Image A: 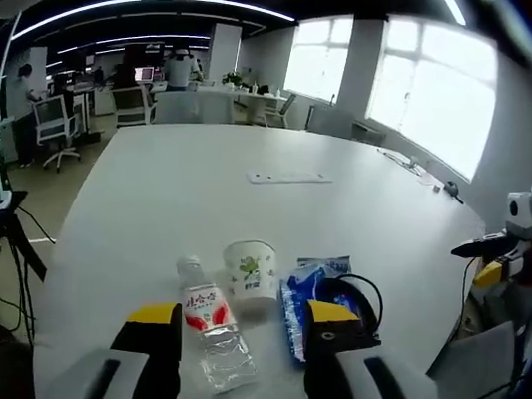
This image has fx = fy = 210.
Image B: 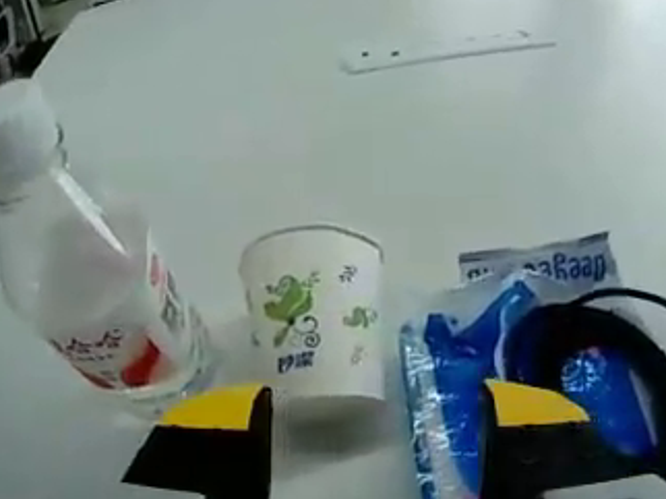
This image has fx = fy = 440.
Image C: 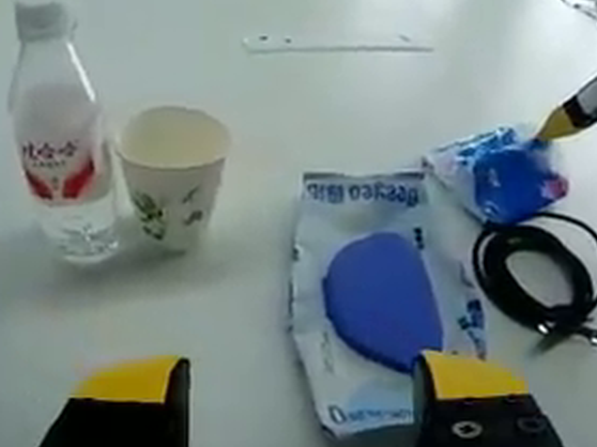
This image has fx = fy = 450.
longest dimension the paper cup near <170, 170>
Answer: 89 millimetres
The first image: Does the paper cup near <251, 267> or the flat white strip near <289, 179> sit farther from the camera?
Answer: the flat white strip
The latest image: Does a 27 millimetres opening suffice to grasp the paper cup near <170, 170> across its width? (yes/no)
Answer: no
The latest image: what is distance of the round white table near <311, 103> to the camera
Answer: 484 millimetres
